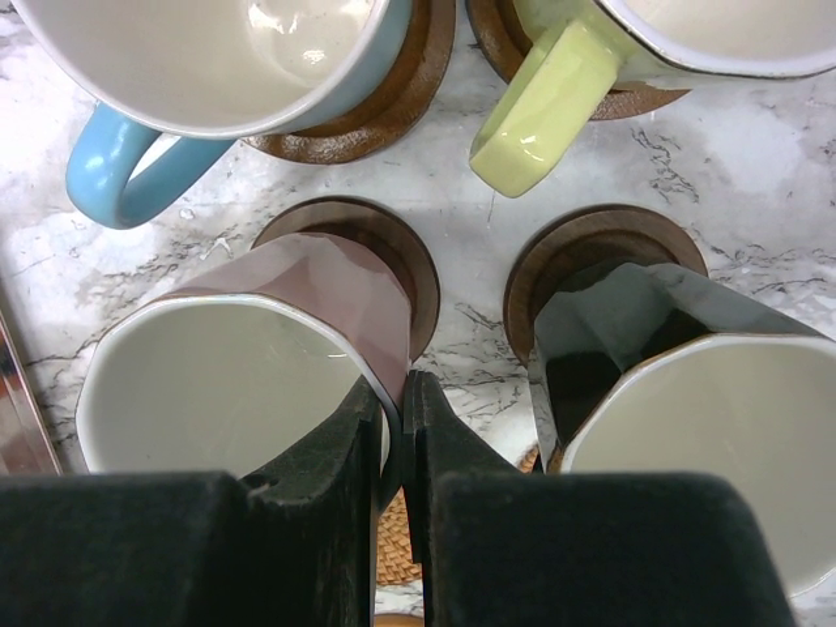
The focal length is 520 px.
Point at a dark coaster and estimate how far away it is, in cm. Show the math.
Pixel: (617, 234)
Opposite edges: (503, 310), (677, 225)
Apparent size = sqrt((677 - 503)^2 + (310 - 225)^2) = 194 px
Actual size ≈ 8.1 cm
Distance from the camera = focal length * actual size / apparent size = 520 * 8.1 / 194 = 21.7 cm
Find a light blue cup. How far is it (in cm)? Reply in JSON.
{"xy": [213, 72], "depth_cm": 15.2}
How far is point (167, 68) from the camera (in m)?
0.130
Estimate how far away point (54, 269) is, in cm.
24.1
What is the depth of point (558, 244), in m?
0.220
